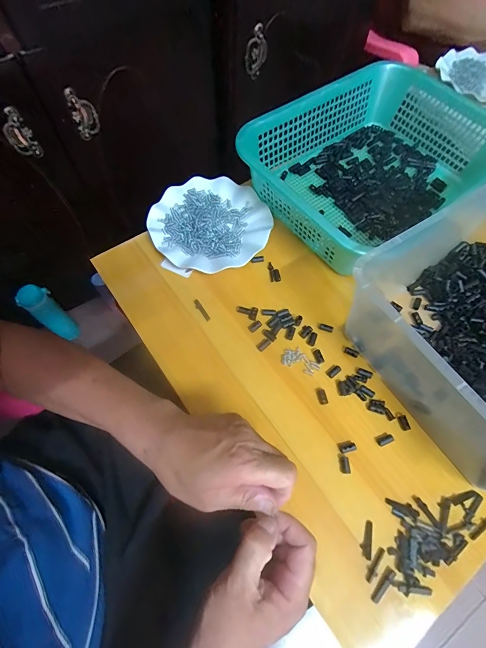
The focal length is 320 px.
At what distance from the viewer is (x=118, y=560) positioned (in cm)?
39.7

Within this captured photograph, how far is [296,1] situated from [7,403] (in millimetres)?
849

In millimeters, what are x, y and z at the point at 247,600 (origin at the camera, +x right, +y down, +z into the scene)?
(3, 209, 245)

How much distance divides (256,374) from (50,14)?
0.57 metres

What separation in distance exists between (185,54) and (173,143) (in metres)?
0.19

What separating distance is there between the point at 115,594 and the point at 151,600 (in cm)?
4.4

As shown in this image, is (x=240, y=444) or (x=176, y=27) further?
(x=176, y=27)

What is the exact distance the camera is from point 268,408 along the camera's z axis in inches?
16.45

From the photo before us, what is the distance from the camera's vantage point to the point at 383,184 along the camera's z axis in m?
0.56

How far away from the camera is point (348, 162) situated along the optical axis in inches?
23.02

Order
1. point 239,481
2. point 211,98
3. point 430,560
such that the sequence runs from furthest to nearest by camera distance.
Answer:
1. point 211,98
2. point 430,560
3. point 239,481

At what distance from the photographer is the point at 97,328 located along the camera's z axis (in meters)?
0.96

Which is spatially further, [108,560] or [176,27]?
[176,27]

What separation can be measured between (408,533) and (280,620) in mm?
183

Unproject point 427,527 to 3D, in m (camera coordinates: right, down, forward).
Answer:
(0.202, 0.222, 0.354)

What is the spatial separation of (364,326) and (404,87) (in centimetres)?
46.5

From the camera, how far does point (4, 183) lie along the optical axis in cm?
64.6

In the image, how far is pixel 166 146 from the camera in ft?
2.45

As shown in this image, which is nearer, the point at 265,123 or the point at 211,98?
the point at 265,123

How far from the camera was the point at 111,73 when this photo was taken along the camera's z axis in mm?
562

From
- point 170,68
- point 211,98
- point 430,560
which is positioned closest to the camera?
point 430,560

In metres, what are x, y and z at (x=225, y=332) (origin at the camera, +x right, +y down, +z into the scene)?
(-0.024, 0.012, 0.453)

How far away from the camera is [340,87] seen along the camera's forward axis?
0.55 meters
